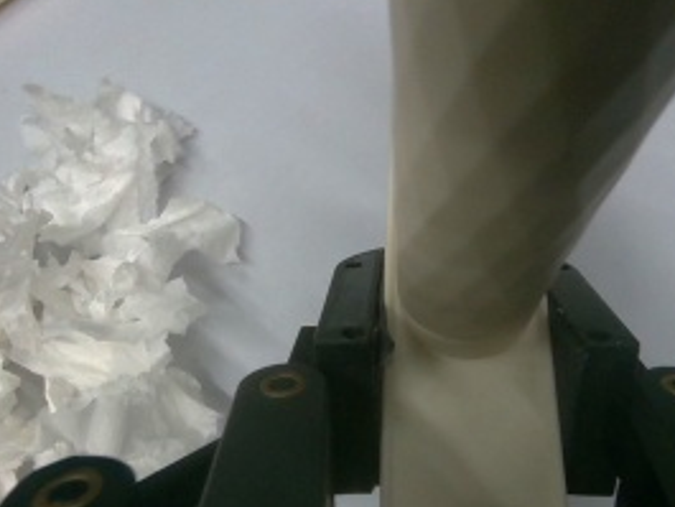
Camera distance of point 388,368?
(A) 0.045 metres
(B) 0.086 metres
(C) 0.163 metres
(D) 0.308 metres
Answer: (B) 0.086 metres
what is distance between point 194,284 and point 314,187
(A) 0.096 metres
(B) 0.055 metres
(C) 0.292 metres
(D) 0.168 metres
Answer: (B) 0.055 metres
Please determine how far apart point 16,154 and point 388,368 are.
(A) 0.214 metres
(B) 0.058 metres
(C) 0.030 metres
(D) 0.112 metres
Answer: (A) 0.214 metres
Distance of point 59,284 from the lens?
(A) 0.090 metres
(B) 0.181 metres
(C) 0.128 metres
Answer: (B) 0.181 metres
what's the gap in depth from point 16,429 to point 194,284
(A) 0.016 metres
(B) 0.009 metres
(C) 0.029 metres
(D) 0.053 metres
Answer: (C) 0.029 metres
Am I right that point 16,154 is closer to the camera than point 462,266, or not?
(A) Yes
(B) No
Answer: (B) No
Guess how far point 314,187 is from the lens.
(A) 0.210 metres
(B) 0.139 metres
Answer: (A) 0.210 metres
